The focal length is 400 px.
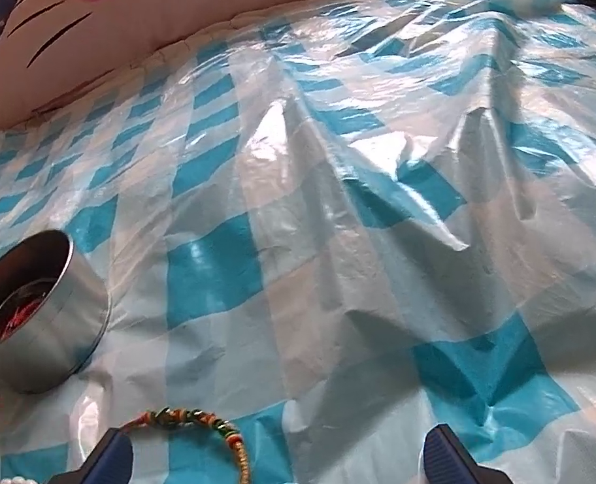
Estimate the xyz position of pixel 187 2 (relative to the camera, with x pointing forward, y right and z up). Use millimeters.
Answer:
(703, -213, 508)

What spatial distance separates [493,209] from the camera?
167 millimetres

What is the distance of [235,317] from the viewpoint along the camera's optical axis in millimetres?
182

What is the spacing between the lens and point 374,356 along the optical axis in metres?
0.140

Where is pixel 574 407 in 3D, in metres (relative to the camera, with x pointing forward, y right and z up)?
(0.105, 0.096, -0.050)

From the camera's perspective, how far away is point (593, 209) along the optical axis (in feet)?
0.495

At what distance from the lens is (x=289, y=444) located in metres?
0.130

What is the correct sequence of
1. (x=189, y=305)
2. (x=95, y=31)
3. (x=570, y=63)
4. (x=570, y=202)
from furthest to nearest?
(x=95, y=31) > (x=570, y=63) > (x=189, y=305) > (x=570, y=202)

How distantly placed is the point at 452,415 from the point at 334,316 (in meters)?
0.058

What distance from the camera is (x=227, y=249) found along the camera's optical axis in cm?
21.2

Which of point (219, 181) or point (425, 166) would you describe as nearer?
point (425, 166)

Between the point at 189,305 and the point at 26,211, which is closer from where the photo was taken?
the point at 189,305

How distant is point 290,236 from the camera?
197 mm

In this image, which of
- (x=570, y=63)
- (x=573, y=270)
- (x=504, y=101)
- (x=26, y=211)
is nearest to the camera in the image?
(x=573, y=270)

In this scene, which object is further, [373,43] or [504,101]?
[373,43]

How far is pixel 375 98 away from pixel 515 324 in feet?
0.756

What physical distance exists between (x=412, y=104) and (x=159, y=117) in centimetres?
32.9

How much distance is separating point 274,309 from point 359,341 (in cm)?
4.6

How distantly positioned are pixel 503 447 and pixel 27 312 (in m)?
0.269

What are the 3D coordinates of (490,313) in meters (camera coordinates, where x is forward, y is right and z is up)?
(0.147, 0.078, -0.025)

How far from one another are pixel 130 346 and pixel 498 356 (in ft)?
0.576

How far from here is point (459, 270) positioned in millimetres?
157

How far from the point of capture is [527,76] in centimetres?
28.5
